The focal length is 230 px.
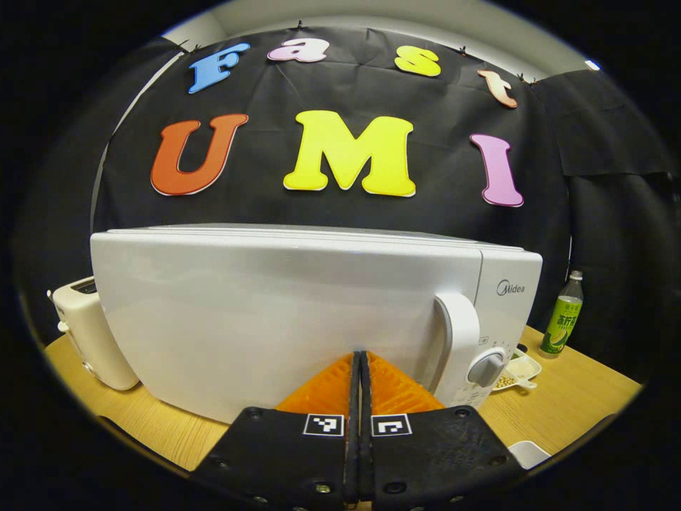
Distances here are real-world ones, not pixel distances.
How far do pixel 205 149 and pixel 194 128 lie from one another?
0.113m

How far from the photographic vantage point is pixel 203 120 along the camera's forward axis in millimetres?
462

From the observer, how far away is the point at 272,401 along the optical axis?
5.33 inches

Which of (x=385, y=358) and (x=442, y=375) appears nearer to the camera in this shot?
(x=442, y=375)

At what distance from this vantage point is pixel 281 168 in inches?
20.07

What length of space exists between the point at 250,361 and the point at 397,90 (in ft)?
2.634

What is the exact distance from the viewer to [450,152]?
0.532m

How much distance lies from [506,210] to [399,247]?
25.05 inches

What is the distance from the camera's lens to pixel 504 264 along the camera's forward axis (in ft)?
0.416

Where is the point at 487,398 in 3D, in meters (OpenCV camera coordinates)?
(0.210, 0.242, 0.217)

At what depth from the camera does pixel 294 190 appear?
0.518 meters

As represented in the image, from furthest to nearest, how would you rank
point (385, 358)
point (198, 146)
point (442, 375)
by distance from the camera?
point (198, 146) → point (385, 358) → point (442, 375)

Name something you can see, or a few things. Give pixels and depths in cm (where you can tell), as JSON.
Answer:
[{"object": "round knob", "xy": [487, 367], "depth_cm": 13.6}, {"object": "toaster", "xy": [92, 333]}, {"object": "wooden table", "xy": [571, 397]}]

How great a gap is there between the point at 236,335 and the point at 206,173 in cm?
54.7

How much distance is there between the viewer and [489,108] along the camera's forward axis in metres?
0.519

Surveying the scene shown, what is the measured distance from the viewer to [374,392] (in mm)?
89

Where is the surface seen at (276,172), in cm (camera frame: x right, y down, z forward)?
(-16.1, -22.9, 50.9)

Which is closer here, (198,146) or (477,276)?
(477,276)
